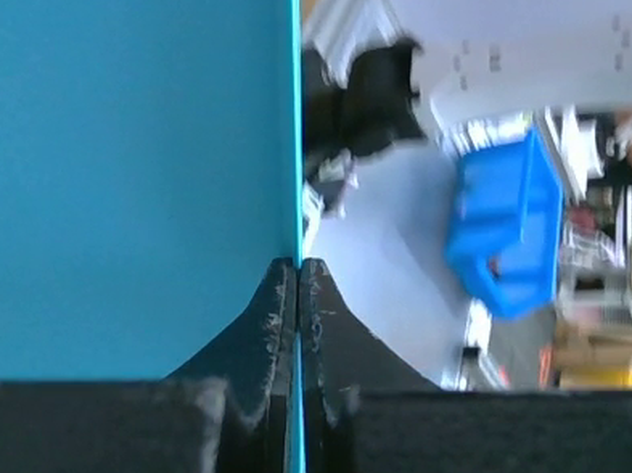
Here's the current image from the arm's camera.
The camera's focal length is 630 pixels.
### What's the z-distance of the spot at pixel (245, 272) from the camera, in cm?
15 centimetres.

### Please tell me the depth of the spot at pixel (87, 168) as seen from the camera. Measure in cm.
15 centimetres.

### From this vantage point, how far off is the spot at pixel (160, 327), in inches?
6 inches.

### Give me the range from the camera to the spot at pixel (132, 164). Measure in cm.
15 centimetres.

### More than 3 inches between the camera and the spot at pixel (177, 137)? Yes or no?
Yes.

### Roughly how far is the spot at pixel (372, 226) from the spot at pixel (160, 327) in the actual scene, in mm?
576 millimetres.

